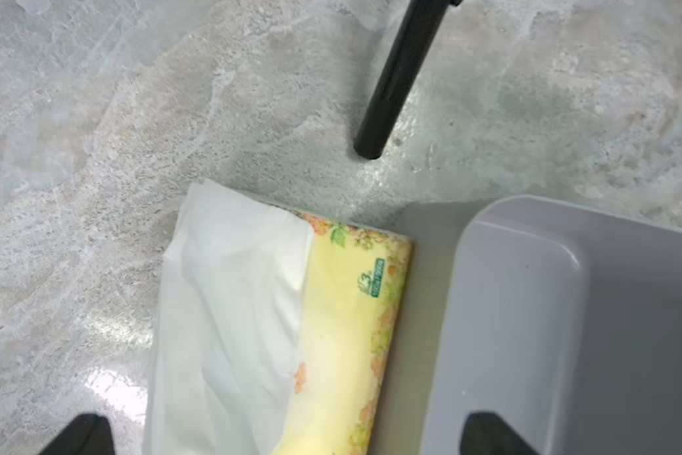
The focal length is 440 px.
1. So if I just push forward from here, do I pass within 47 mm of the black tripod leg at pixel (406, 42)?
Nope.
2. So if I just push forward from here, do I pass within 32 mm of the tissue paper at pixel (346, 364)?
Nope.
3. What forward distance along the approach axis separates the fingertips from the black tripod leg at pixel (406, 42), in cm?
13.6 cm.
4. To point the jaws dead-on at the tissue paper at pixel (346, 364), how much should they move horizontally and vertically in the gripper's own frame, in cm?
2.5 cm right, then 5.5 cm down.
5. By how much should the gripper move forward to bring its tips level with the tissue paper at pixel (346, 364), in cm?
6.9 cm.
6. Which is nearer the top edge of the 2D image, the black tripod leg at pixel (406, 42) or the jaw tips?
The black tripod leg at pixel (406, 42).
